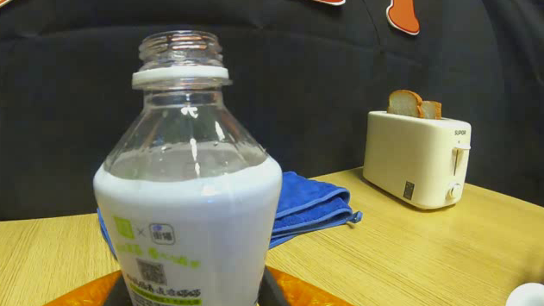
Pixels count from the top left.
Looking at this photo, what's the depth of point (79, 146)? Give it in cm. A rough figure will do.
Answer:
31
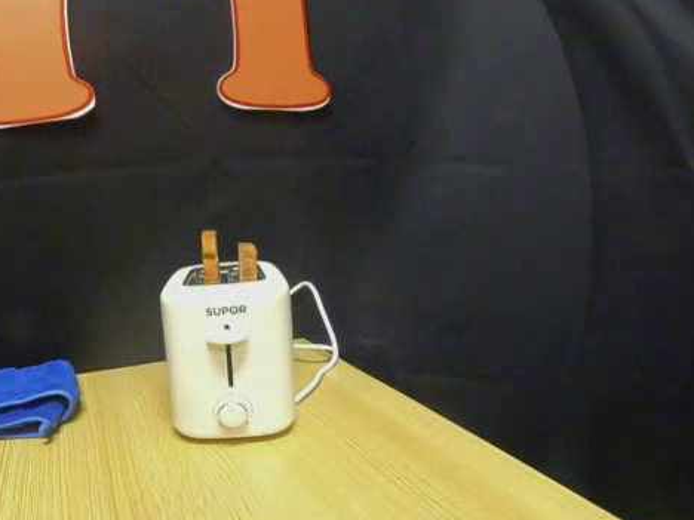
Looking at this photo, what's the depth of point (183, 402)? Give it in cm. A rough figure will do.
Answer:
43
